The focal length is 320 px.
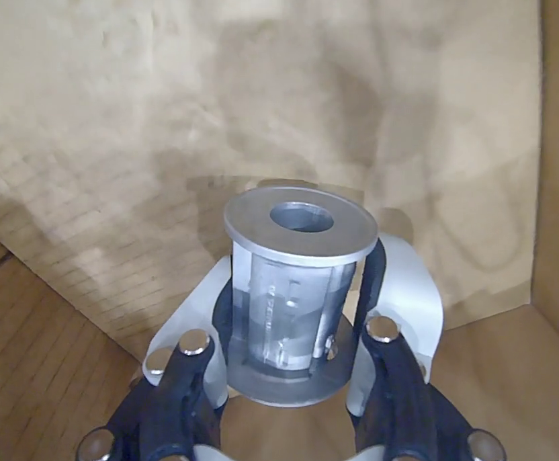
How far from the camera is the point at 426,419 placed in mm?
63

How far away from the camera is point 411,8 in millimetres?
104

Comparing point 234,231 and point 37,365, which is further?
point 37,365

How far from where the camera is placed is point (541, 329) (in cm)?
15.4

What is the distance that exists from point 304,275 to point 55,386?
13.2 cm

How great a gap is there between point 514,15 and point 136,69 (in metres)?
0.130

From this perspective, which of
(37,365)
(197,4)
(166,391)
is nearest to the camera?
(166,391)

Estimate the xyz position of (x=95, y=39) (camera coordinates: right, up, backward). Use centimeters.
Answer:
(-6.0, 6.1, -10.9)

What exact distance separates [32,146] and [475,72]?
0.166m

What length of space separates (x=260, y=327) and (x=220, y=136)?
73 mm

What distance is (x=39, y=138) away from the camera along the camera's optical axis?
0.125 m

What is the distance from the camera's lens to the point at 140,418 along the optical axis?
0.234 feet

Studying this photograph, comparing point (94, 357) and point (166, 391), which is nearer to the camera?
point (166, 391)

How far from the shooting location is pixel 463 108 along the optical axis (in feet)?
0.395

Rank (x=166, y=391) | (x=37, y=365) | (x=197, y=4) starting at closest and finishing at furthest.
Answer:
(x=166, y=391)
(x=197, y=4)
(x=37, y=365)

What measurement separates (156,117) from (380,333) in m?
0.106

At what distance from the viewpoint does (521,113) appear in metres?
0.119

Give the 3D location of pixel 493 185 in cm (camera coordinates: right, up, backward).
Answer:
(9.4, 1.9, -13.7)

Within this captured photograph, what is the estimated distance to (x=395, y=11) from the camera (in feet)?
0.344

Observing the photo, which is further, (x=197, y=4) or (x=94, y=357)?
(x=94, y=357)

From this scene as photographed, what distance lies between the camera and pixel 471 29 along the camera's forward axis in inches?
4.17

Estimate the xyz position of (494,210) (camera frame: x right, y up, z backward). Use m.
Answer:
(0.099, 0.008, -0.143)
